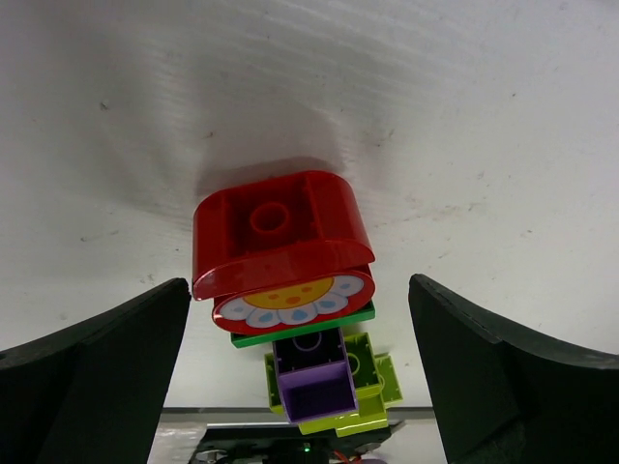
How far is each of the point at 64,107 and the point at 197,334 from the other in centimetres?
14.3

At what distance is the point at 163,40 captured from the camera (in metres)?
0.106

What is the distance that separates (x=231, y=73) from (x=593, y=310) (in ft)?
1.024

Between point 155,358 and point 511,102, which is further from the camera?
point 511,102

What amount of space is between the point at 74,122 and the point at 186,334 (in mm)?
135

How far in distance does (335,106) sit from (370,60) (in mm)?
18

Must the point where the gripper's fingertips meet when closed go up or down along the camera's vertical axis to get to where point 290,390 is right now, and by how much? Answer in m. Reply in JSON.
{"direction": "down", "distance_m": 0.051}

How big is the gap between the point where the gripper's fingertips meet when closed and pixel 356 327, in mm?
108

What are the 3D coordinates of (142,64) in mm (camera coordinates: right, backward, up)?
(-49, -110, 49)

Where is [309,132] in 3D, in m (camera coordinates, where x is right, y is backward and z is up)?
(-0.001, -0.136, 0.036)

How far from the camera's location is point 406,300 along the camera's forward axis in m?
0.229

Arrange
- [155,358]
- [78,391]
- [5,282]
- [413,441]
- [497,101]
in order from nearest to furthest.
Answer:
[78,391], [155,358], [497,101], [5,282], [413,441]

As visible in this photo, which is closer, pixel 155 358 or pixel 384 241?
pixel 155 358

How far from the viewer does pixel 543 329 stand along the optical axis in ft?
0.972

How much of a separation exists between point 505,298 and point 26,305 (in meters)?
0.271

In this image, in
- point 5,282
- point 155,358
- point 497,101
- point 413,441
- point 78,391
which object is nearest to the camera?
point 78,391

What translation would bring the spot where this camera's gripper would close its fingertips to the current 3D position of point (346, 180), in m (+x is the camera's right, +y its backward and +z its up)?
(0.019, -0.005, 0.041)

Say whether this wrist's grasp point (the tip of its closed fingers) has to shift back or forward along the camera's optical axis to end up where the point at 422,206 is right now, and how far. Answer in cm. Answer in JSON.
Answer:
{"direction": "forward", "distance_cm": 2.3}

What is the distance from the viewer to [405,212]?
0.173 metres

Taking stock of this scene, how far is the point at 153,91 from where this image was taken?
0.381 ft

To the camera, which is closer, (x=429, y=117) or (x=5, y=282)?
(x=429, y=117)

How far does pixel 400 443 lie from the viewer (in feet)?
1.456

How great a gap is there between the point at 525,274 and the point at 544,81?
0.435ft

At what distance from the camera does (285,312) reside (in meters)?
0.147

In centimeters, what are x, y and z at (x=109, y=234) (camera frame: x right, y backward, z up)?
(-8.2, -15.5, 0.0)

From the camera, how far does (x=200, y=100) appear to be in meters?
0.120

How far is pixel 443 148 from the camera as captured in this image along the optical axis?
15.0cm
